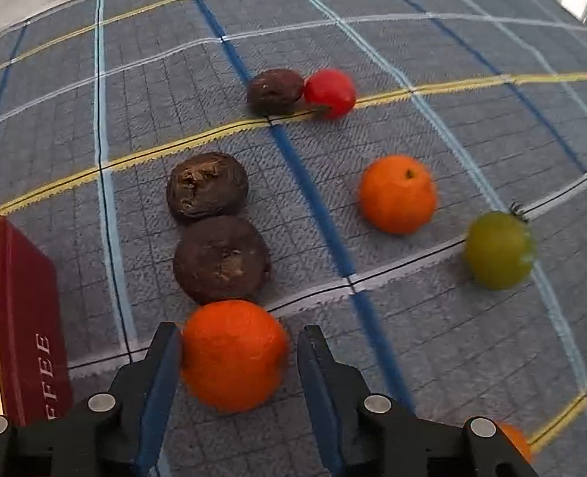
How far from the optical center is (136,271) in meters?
0.16

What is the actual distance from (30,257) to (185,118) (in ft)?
0.41

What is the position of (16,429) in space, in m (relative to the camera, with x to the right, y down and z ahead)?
(-0.059, 0.043, 0.055)

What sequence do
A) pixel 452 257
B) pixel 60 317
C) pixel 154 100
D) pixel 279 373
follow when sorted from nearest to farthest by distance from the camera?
pixel 279 373 < pixel 60 317 < pixel 452 257 < pixel 154 100

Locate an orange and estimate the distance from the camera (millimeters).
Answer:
[234,354], 112 millimeters

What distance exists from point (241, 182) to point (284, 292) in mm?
54

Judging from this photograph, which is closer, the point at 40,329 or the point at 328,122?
the point at 40,329

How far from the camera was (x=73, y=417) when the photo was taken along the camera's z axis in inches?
2.39

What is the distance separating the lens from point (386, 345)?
0.15 m

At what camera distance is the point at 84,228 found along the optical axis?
16.9 centimetres

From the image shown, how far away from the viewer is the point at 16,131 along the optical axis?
8.09 inches

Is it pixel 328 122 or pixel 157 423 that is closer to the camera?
pixel 157 423

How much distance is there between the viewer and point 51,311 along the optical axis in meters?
0.14

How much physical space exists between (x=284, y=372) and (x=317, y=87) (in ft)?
0.49

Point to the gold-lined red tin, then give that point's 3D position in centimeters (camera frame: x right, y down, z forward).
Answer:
(22, 312), at (-10.4, 3.0, 11.2)

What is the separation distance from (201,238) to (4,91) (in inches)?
10.81

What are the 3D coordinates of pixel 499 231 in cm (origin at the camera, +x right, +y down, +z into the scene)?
(9.3, -0.3, 14.5)

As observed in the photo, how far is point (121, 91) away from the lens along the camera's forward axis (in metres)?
0.22

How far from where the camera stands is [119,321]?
146mm

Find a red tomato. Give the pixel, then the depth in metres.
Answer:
(330,91), 0.193 metres
